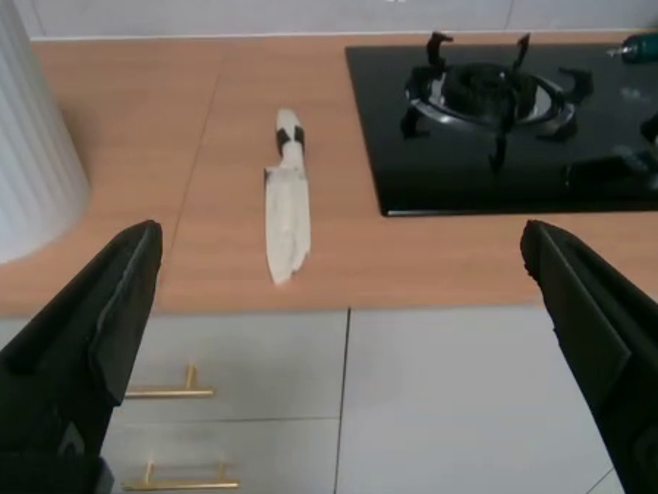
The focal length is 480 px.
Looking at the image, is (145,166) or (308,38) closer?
(145,166)

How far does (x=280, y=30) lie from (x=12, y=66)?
0.587 metres

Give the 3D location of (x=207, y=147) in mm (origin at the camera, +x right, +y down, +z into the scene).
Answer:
(-141, -116, 549)

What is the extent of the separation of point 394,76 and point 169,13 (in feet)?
1.391

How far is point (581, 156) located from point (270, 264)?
1.266ft

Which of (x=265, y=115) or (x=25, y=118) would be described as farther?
(x=265, y=115)

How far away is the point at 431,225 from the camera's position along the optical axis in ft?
1.541

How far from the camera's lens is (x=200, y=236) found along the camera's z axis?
44.3 centimetres

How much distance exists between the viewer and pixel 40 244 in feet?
1.370

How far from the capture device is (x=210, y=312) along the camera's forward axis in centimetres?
42.0

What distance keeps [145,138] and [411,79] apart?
1.208 ft

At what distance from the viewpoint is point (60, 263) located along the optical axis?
1.347 feet

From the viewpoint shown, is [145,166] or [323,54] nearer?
[145,166]

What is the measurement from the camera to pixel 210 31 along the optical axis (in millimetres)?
844

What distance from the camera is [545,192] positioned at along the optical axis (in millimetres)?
505

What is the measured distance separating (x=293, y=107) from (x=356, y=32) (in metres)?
0.327

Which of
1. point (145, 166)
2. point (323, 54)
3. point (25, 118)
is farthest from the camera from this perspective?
point (323, 54)

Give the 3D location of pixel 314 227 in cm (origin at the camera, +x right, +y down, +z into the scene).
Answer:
(-1.5, -1.9, 45.8)

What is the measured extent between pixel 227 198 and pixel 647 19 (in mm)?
879

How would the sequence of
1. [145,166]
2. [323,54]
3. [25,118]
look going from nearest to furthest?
1. [25,118]
2. [145,166]
3. [323,54]

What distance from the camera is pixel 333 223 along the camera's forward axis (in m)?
0.463

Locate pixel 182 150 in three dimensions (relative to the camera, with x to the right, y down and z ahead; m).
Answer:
(-0.169, -0.112, 0.545)

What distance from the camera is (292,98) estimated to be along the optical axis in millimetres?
642
